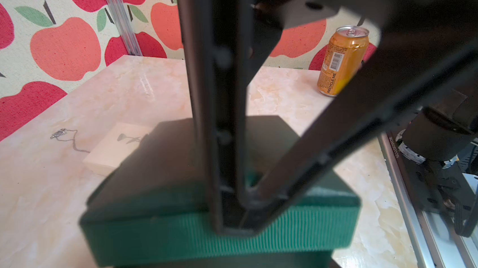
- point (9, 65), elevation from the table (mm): 92
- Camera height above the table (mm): 247
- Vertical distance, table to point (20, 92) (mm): 41
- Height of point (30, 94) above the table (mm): 27
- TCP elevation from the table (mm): 144
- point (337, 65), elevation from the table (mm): 70
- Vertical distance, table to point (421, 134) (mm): 45
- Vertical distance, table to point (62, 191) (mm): 0
